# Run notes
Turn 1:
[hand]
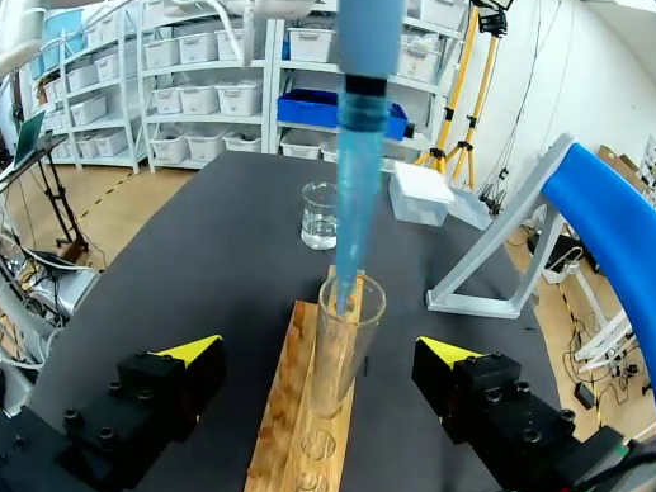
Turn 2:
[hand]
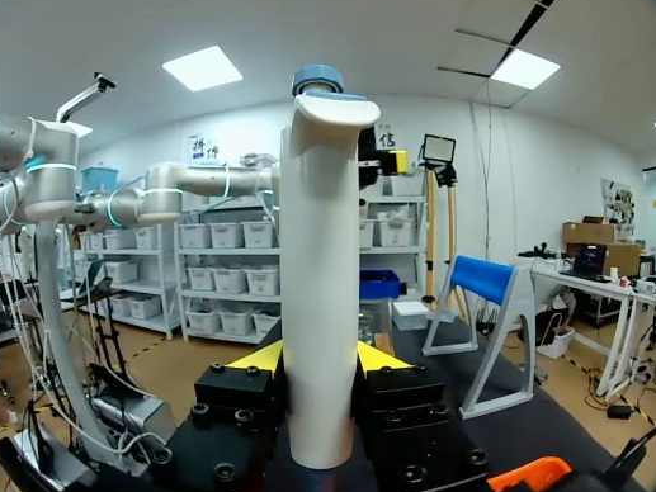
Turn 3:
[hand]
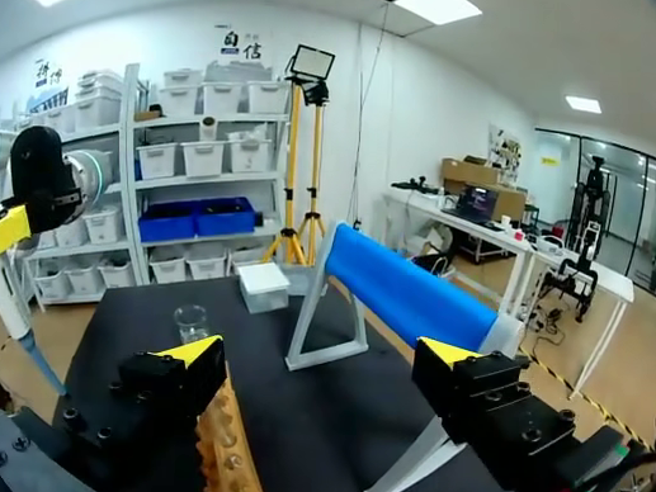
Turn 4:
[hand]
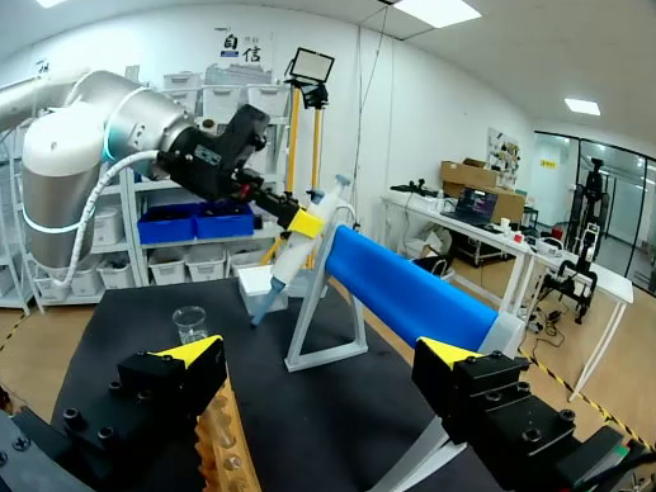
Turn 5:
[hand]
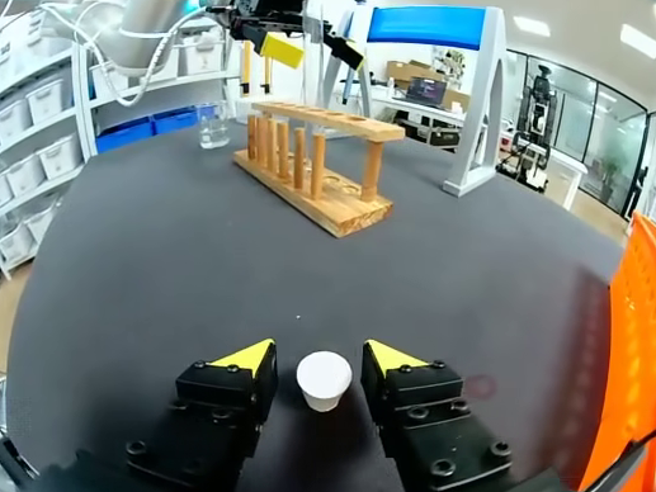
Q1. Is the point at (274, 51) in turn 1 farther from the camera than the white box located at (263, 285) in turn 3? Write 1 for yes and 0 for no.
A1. 1

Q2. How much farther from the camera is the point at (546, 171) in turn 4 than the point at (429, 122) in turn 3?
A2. 111.1 cm.

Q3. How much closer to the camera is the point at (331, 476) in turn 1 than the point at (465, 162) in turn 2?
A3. 243.7 cm.

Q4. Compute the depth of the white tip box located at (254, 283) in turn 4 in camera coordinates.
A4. 62.1 cm.

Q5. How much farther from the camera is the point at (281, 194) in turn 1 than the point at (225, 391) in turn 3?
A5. 21.8 cm.

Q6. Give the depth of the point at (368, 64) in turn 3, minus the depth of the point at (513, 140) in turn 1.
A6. 42.4 cm.

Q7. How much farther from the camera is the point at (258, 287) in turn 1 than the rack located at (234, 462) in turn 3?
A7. 13.7 cm.

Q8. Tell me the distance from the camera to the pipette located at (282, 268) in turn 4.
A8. 32.2 cm.

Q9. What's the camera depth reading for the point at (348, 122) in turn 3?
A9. 244.5 cm.

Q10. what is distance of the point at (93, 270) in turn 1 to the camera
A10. 78.4 cm.

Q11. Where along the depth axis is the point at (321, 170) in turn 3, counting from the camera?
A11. 250.1 cm.

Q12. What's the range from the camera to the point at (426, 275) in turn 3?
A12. 24.0 cm.

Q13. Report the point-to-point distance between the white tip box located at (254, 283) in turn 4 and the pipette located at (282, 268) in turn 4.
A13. 32.8 cm.

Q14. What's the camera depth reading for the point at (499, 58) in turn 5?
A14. 23.5 cm.

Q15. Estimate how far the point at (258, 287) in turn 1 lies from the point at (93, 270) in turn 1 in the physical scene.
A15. 98.6 cm.

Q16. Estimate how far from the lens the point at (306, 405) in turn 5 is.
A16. 10.8 cm.

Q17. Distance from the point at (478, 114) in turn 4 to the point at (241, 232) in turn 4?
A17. 364.3 cm.

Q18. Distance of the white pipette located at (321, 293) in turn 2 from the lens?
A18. 11.4 cm.

